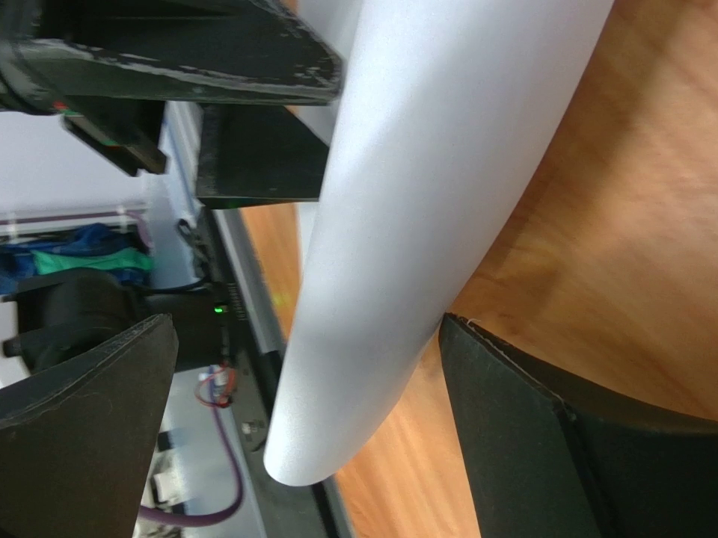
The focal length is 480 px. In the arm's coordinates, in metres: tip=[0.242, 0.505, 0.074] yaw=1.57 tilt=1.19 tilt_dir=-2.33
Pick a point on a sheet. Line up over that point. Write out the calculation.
Sheet: pixel (397, 202)
Where the gripper would land: (305, 322)
Error right in the picture: about 0.040 m
Error up in the picture: about 0.039 m
Picture right, in the arm's axes = (cos(yaw), sin(yaw)) = (cos(1.57), sin(1.57)) = (0.001, 1.000)
Picture up, in the arm's axes = (-sin(yaw), cos(yaw)) = (-1.000, 0.001)
Move = error right * picture right + error up * picture up = 0.040 * (0.001, 1.000) + 0.039 * (-1.000, 0.001) = (-0.039, 0.040) m
Goal = tip + move = (0.242, 0.505) + (-0.039, 0.040) = (0.203, 0.545) m
Length of the move = sqrt((-0.039)^2 + 0.040^2) = 0.056 m
Lined up before the move (within 0.02 m)? 0.056 >= 0.02, so no
